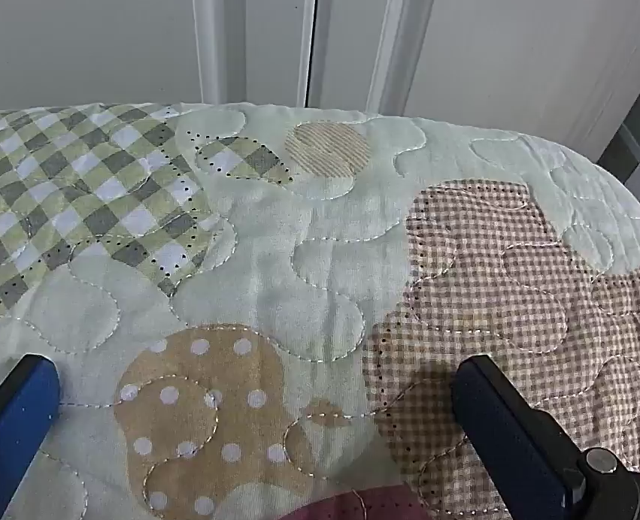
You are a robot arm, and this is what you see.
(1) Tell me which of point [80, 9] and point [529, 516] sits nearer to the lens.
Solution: It's point [529, 516].
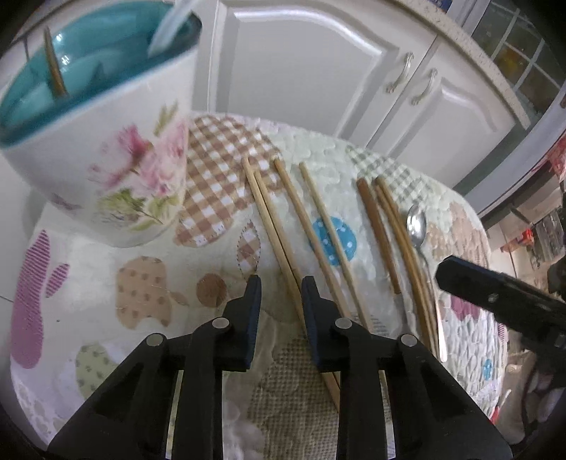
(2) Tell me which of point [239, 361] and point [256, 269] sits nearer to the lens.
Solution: It's point [239, 361].
